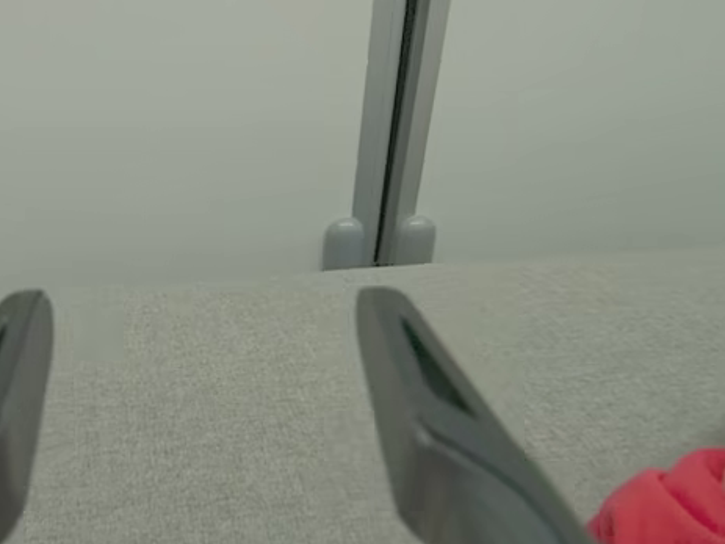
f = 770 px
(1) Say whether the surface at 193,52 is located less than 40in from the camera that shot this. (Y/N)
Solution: Y
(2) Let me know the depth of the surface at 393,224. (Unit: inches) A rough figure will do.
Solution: Around 32in
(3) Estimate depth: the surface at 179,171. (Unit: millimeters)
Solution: Around 703mm
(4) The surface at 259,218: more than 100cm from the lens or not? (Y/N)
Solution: N
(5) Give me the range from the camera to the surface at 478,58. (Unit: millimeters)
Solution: Around 732mm
